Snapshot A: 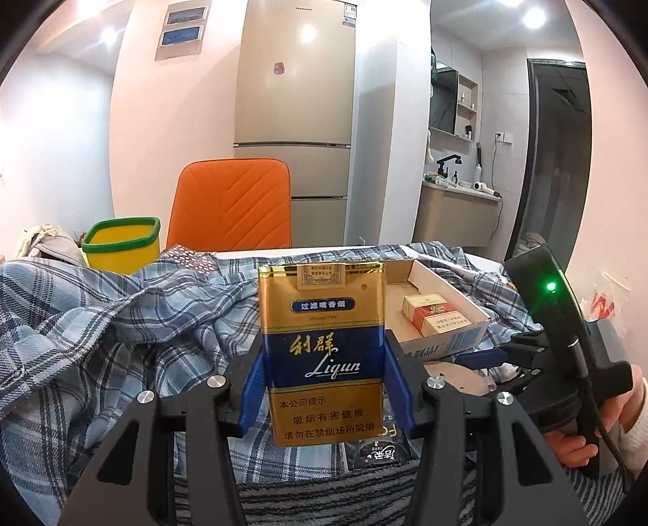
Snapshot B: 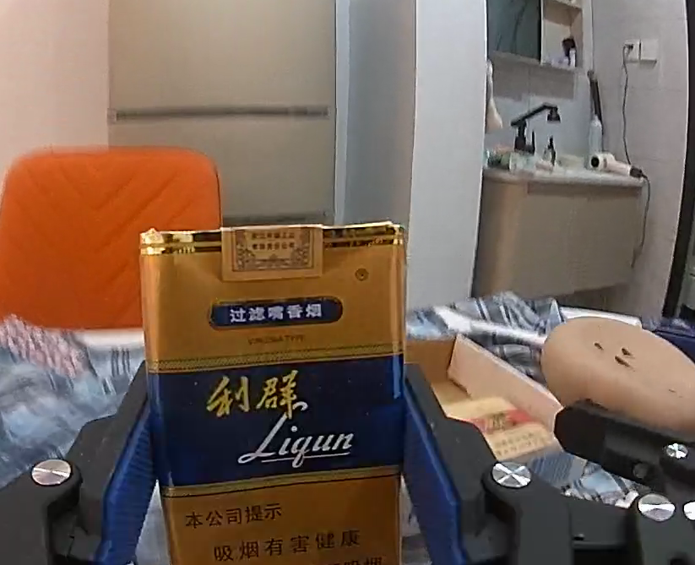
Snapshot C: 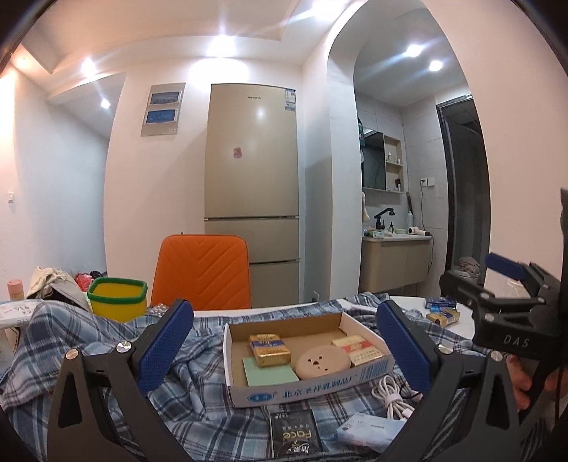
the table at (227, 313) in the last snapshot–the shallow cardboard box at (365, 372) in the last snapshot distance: 36.8 cm
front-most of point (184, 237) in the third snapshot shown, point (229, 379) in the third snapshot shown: point (229, 379) in the third snapshot shown
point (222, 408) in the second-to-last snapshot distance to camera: 10.0 cm
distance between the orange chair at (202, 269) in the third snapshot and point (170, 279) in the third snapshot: 13.1 cm
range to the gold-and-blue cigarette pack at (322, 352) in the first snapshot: 10.2 cm
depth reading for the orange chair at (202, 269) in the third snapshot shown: 70.0 cm
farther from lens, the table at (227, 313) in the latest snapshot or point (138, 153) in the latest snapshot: point (138, 153) in the latest snapshot
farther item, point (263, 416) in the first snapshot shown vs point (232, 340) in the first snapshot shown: point (232, 340) in the first snapshot shown
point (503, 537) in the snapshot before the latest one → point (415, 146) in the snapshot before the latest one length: 134.5 cm
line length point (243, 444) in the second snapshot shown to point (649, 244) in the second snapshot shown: 223.5 cm
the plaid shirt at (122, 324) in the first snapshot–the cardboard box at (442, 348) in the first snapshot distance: 29.5 cm
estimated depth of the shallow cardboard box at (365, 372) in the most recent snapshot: 24.2 cm
